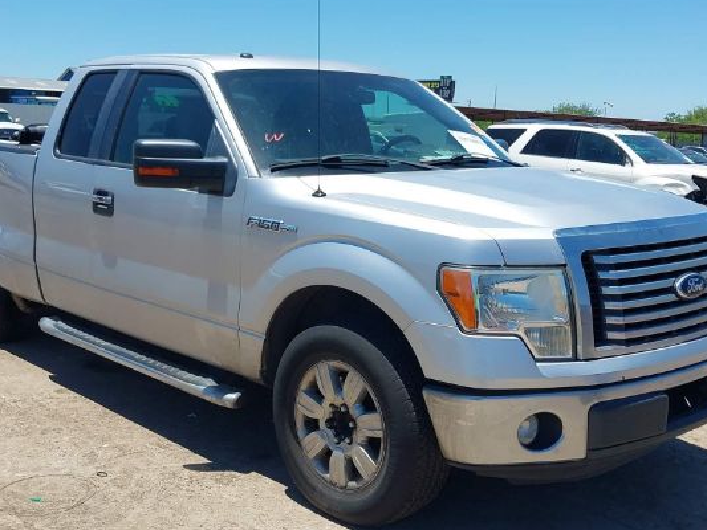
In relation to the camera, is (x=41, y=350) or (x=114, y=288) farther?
(x=41, y=350)

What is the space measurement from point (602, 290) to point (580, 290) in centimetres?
12

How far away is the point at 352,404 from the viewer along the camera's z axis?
376cm

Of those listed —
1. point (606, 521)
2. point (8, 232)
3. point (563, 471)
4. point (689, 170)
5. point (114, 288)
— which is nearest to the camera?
point (563, 471)

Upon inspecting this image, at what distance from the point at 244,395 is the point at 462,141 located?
1.90 metres

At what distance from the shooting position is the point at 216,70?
15.3ft

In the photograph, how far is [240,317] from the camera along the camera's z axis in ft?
14.0

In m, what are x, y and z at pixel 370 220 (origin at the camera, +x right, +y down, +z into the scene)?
(0.07, -0.18, 3.70)

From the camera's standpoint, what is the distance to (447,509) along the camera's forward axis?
13.6 feet

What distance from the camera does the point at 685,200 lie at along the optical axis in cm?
437

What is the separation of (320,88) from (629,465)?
8.33 feet

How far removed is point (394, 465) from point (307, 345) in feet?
2.17

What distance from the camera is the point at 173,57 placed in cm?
496

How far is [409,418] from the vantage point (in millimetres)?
3489

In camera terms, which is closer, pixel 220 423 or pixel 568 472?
pixel 568 472

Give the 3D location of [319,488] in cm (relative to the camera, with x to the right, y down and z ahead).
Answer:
(-15, 99, 395)

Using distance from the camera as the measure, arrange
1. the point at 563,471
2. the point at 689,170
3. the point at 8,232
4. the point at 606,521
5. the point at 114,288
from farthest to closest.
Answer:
1. the point at 689,170
2. the point at 8,232
3. the point at 114,288
4. the point at 606,521
5. the point at 563,471

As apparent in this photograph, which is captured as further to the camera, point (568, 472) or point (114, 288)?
point (114, 288)

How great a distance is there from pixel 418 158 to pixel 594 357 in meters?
1.68

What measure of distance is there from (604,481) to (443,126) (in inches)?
82.7

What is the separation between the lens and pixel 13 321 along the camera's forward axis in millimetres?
6549

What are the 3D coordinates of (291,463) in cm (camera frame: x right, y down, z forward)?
(-28, 91, 408)

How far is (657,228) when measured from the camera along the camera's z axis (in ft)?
12.0
